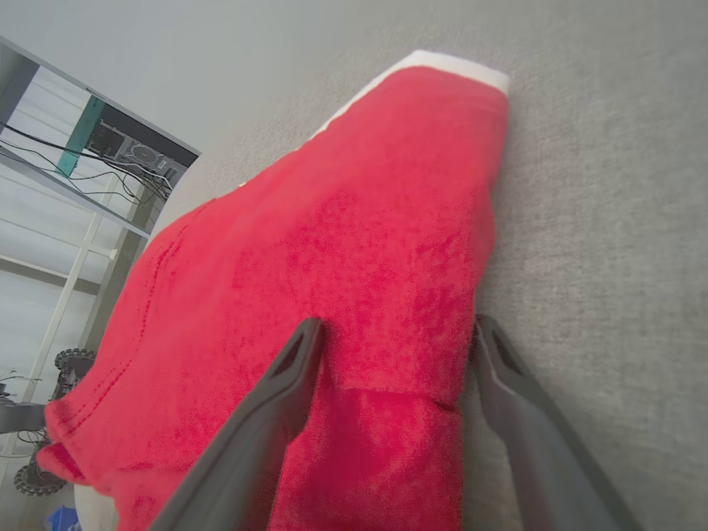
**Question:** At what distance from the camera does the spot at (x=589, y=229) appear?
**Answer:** 88 millimeters

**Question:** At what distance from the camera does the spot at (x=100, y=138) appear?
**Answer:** 1202 millimeters

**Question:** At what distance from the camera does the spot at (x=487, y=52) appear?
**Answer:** 150 millimeters

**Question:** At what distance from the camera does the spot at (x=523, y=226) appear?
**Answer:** 103 millimeters

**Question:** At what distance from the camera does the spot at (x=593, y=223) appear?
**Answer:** 88 millimeters

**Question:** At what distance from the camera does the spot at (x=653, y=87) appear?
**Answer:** 90 millimeters

